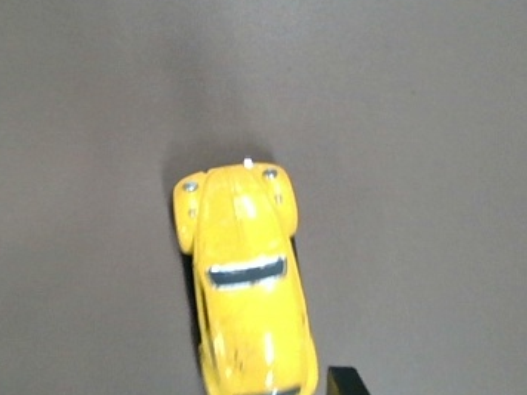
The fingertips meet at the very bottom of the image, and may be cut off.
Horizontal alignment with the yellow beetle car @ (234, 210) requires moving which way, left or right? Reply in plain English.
The yellow beetle car lies to the gripper's right.
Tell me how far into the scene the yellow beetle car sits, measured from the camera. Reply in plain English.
Measured from the camera, the yellow beetle car is 20.9 cm away.
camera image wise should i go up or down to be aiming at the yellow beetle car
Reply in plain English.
For the jaws to point directly at the yellow beetle car, the camera frame direction is up.
